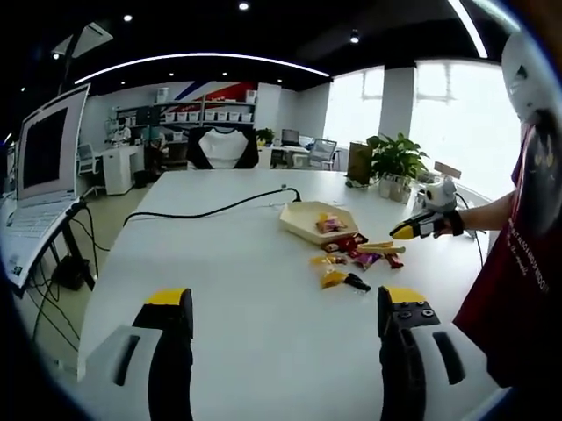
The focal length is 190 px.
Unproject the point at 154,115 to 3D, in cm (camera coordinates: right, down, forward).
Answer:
(-253.2, -178.5, 252.6)

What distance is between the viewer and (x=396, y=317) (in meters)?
0.06

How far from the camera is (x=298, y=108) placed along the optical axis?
4.83 meters

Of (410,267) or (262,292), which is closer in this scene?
(262,292)

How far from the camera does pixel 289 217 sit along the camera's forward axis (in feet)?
1.62

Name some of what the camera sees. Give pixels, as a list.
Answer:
- black cable [210,210]
- laptop [44,166]
- container [303,224]
- red shirt [518,263]

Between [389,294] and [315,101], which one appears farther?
[315,101]

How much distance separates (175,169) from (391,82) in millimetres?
4610

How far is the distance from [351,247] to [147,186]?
3523 mm

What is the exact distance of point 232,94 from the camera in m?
4.13

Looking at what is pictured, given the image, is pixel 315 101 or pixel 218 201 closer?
pixel 218 201

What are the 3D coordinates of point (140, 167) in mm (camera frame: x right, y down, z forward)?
(-2853, -791, 2708)

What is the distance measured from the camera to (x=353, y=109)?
3.08m

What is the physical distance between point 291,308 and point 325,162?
8.875 feet

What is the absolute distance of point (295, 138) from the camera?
3246mm

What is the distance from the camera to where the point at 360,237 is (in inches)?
17.12

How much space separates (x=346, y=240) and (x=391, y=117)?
9.221 feet

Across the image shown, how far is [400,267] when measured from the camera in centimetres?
34.1
